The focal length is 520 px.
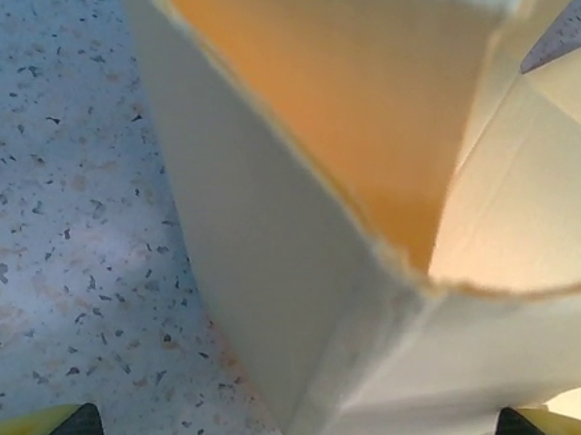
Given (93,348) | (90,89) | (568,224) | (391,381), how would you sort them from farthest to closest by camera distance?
(568,224), (90,89), (93,348), (391,381)

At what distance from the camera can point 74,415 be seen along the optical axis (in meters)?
0.081

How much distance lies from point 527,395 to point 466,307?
57 millimetres

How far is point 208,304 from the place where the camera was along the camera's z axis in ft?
0.423

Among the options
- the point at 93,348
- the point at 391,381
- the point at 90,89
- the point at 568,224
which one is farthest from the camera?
the point at 568,224

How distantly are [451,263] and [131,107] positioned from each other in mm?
108

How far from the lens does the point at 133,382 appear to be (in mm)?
124

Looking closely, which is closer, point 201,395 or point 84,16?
point 201,395

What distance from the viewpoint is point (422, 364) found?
0.209 ft

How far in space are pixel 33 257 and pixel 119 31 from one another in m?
0.071

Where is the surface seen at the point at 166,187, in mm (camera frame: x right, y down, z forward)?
(-34, -8, 143)

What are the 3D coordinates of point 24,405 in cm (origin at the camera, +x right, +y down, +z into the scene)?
(-6.1, 4.3, 11.6)

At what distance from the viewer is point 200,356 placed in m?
0.131

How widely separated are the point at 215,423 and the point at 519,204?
0.125 m

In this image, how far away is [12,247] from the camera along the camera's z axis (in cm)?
12.6

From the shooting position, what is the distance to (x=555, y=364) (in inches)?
2.98

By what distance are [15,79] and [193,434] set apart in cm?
10.5

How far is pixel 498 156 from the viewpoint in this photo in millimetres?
183

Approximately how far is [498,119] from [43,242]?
15.5cm

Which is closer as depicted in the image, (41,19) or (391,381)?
(391,381)

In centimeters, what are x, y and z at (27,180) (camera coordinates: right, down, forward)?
(-6.8, -0.9, 13.2)

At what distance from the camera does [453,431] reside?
0.115 m
